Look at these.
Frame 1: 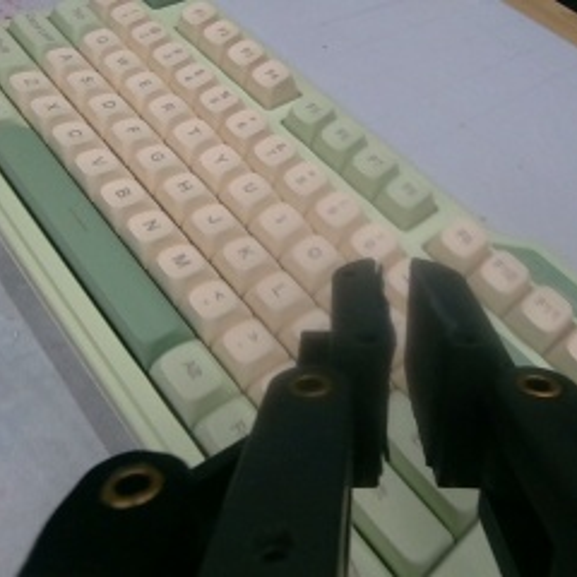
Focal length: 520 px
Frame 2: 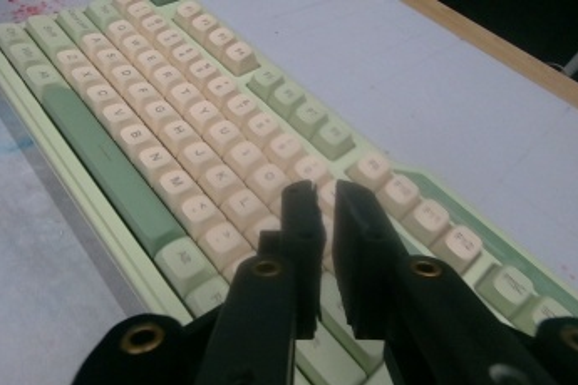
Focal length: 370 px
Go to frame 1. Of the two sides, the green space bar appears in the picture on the left.
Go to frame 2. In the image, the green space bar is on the left.
